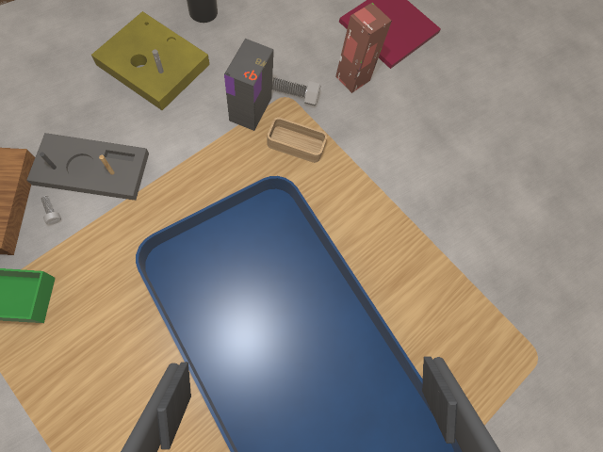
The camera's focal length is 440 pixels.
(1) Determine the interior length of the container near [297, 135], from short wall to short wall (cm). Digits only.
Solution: 6.1
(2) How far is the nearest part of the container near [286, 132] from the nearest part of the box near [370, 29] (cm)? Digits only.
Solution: 8.0
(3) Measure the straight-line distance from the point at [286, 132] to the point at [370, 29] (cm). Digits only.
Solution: 14.5
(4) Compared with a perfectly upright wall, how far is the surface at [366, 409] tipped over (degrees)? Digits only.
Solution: 90
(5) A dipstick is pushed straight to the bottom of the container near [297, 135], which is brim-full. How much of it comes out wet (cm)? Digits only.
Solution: 1.6
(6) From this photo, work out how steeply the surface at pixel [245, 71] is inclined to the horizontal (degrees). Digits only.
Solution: 0
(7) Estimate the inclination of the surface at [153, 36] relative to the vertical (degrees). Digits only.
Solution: 90
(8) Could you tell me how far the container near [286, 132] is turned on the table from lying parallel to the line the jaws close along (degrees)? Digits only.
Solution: 19
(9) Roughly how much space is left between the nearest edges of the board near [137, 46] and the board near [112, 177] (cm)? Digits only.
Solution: 5.9
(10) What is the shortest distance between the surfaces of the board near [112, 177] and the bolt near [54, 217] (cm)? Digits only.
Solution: 1.2
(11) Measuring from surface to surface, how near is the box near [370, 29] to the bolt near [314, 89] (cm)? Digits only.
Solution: 3.3
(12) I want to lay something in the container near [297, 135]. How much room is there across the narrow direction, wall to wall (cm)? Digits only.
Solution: 2.8
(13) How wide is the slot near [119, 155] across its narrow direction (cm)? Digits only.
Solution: 0.9
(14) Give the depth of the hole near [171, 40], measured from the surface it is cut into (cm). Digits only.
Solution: 0.3
